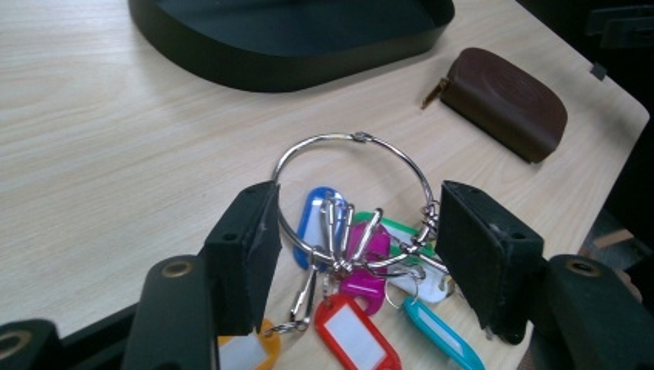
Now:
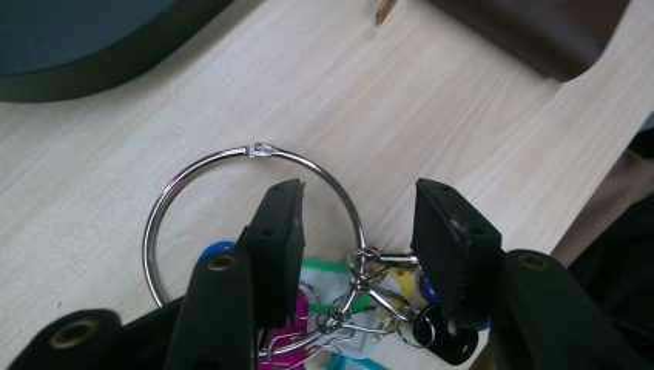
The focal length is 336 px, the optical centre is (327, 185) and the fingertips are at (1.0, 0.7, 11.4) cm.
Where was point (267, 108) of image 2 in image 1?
[360, 128]
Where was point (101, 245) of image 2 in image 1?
[244, 167]
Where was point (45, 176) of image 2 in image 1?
[221, 121]
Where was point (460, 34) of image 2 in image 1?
[470, 127]
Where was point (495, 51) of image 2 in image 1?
[493, 141]
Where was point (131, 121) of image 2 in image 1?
[278, 110]
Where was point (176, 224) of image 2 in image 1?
[295, 171]
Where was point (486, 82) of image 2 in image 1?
[490, 155]
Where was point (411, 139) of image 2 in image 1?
[448, 170]
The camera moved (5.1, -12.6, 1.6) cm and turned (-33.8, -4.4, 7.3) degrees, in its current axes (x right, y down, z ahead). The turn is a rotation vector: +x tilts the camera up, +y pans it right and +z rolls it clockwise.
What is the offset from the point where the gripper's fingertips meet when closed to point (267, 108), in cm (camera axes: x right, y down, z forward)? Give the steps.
In image 1: (360, 128)
Lens distortion: small
With the camera's turn undone = (360, 128) rotated by (33.8, 4.4, -7.3) degrees = (377, -143)
Disparity in y = -143 − 108 = -251 px
Pixels from centre = -143 − 185 = -328 px
Depth = (focal length × move down − pixels from centre × move ahead) / disparity = (336 × (-12.6) − (-328) × 1.6) / (-251) = (-4233.6 − (-524.8)) / (-251) = -3708.8 / (-251) = 14.8 cm
Right of the camera = (x − centre x) × depth / focal length = (267 − 327) × 14.8 / 336 = -2.6 cm
Down from the camera = (y − centre y) × depth / focal length = (108 − 185) × 14.8 / 336 = -3.4 cm
Offset = (right, down, depth) − fingertips = (-2.6, -3.4, 14.8) − (1.0, 0.7, 11.4) = (-3.6, -4.1, 3.4) cm
If I closed now, would that point be between the fingertips? no
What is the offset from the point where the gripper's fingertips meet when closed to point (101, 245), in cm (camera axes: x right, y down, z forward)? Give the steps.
In image 1: (244, 167)
Lens distortion: small
With the camera's turn undone = (244, 167) rotated by (33.8, 4.4, -7.3) degrees = (239, -51)
Disparity in y = -51 − 245 = -296 px
Pixels from centre = -51 − 185 = -236 px
Depth = (focal length × move down − pixels from centre × move ahead) / disparity = (336 × (-12.6) − (-236) × 1.6) / (-296) = (-4233.6 − (-377.6)) / (-296) = -3856 / (-296) = 13.0 cm
Right of the camera ≈ -8.9 cm
Down from the camera ≈ 2.4 cm
Offset = (right, down, depth) − fingertips = (-8.9, 2.4, 13.0) − (1.0, 0.7, 11.4) = (-9.9, 1.7, 1.6) cm
If I closed now, would that point be between the fingertips? no
